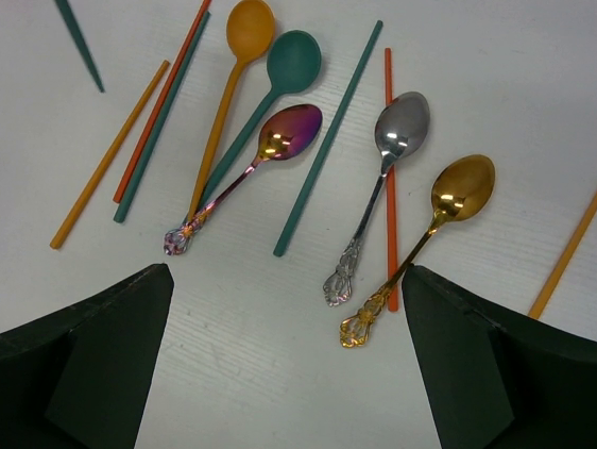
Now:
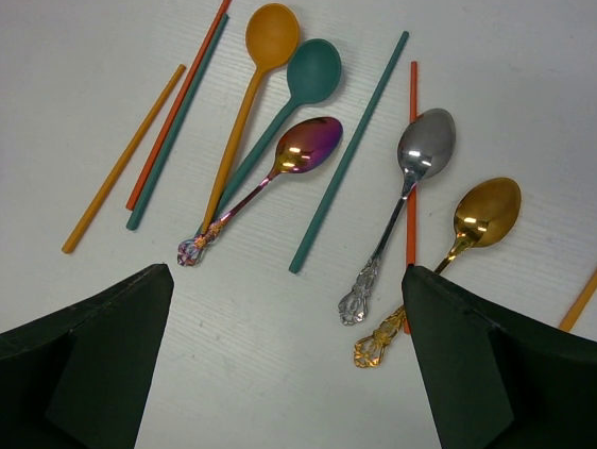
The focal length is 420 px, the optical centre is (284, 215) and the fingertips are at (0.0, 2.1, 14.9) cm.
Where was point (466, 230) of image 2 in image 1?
[444, 207]
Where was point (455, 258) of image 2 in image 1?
[434, 233]
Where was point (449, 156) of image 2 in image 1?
[424, 136]
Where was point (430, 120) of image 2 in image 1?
[405, 103]
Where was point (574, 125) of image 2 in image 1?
[541, 102]
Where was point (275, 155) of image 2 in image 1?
[258, 143]
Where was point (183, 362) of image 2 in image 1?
[172, 352]
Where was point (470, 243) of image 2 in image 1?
[447, 218]
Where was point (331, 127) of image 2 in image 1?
[311, 113]
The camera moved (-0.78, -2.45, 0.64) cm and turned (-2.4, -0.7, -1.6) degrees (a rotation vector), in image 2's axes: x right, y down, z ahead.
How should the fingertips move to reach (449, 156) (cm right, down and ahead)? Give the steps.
Match in image 1: (424, 136)
Lens distortion: small
With the camera's turn undone = (424, 136) rotated by (2.4, 0.7, 1.6) degrees = (433, 121)
Parallax in y = 121 - 156 = -35 px
Pixels from centre = 121 - 215 = -94 px
Depth = (focal length × move down - pixels from centre × move ahead) / parallax = (420 × (-2.45) - (-94) × 0.64) / (-35) = (-1029 - (-60.16)) / (-35) = -968.84 / (-35) = 27.7 cm
Right of the camera = (x - centre x) × depth / focal length = (449 - 284) × 27.7 / 420 = 10.9 cm
Down from the camera = (y - centre y) × depth / focal length = (156 - 215) × 27.7 / 420 = -3.9 cm
Offset = (right, down, depth) - fingertips = (10.9, -3.9, 27.7) - (0.0, 2.1, 14.9) = (10.9, -6.0, 12.8) cm
Is that point where the fingertips would close? no
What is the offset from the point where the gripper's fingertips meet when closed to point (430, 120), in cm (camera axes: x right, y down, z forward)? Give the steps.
Match in image 1: (405, 103)
Lens distortion: small
With the camera's turn undone = (405, 103) rotated by (2.4, 0.7, 1.6) degrees = (415, 87)
Parallax in y = 87 - 120 = -33 px
Pixels from centre = 87 - 215 = -128 px
Depth = (focal length × move down - pixels from centre × move ahead) / parallax = (420 × (-2.45) - (-128) × 0.64) / (-33) = (-1029 - (-81.92)) / (-33) = -947.08 / (-33) = 28.7 cm
Right of the camera = (x - centre x) × depth / focal length = (430 - 284) × 28.7 / 420 = 10.0 cm
Down from the camera = (y - centre y) × depth / focal length = (120 - 215) × 28.7 / 420 = -6.5 cm
Offset = (right, down, depth) - fingertips = (10.0, -6.5, 28.7) - (0.0, 2.1, 14.9) = (10.0, -8.6, 13.8) cm
Is that point where the fingertips would close? no
